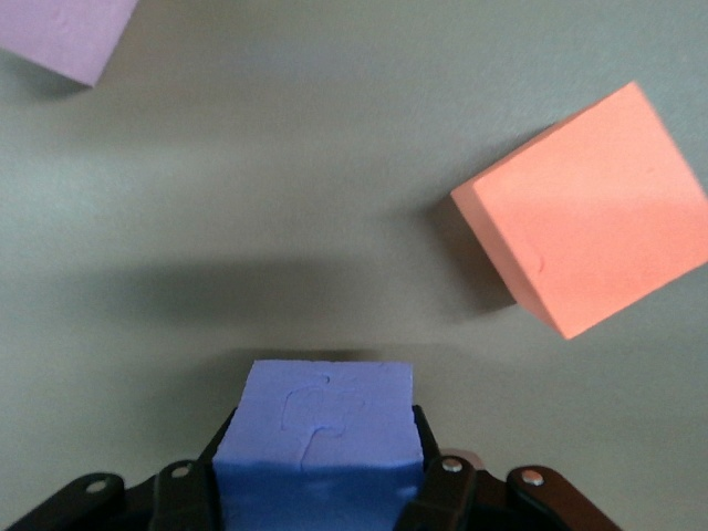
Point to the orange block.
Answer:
(586, 211)

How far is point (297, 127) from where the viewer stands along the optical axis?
201mm

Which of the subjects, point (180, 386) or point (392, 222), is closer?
point (392, 222)

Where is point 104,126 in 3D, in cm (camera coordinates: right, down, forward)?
(-12.5, -7.0, 21.1)

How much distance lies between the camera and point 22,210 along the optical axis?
220 mm

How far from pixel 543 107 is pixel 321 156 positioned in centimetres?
10.2

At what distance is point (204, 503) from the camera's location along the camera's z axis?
0.094 m

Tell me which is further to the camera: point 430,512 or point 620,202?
point 620,202

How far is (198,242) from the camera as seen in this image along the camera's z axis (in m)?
0.213

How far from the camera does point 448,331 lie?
20.5 centimetres

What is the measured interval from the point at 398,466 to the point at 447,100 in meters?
0.154

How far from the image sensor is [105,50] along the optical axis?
0.658 feet

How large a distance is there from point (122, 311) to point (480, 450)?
19.6 centimetres

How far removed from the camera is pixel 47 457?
0.236m

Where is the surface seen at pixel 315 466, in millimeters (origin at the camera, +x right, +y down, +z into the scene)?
(-11, 52, 111)

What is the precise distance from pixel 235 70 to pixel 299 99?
0.111 feet

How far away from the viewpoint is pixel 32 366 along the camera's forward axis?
0.757 ft

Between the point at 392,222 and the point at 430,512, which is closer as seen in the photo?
the point at 430,512

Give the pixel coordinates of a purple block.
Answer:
[319, 426]
